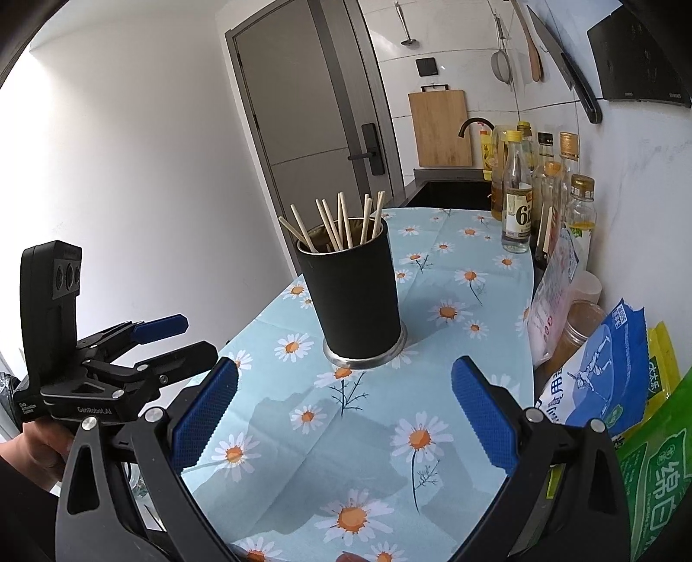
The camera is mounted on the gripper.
<question>From this vantage point, how far off is the spot at pixel column 407, row 91 in m? Just the number.</question>
<answer>0.95</answer>
<question>What distance separates the spot at pixel column 260, row 116 from the camera in m? Just the number.</question>
<answer>1.38</answer>
<question>How far away from the viewer does the spot at pixel column 279, row 107 sit in m? Just the number.</question>
<answer>1.30</answer>
<question>I wonder if the spot at pixel column 461, row 294 is further away from the camera than the spot at pixel column 299, row 149.</question>
<answer>no</answer>
<question>Give me the range from the camera to the spot at pixel column 233, row 265. Answer in m. Just the number.</question>
<answer>1.62</answer>
<question>Need depth of the spot at pixel column 382, row 308 from the camera. Answer in m. Just the number.</question>
<answer>0.30</answer>
